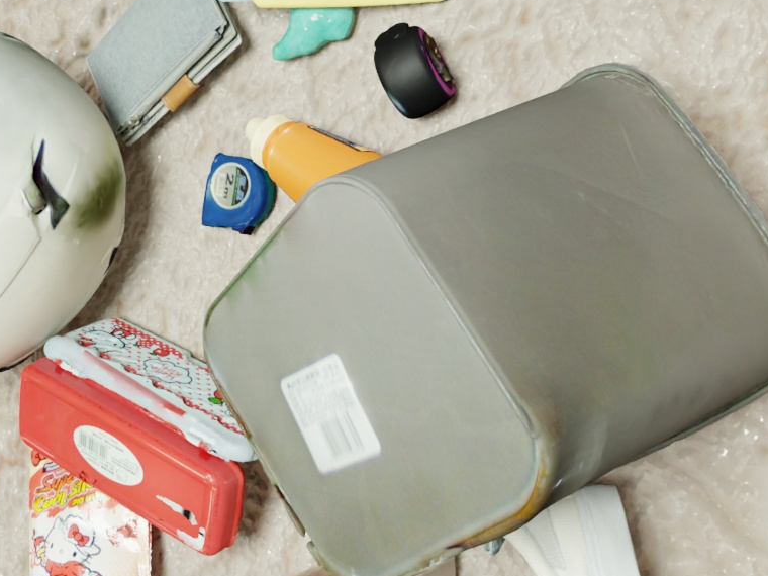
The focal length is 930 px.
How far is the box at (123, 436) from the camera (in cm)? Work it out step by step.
Endpoints: (21, 374), (242, 514)
Actual size: about 19.3 cm
Size in the image = sqrt((242 - 21)^2 + (514 - 374)^2) = 262 px
Depth = focal length * actual size / size in the image = 930 * 19.3 / 262 = 68.5 cm
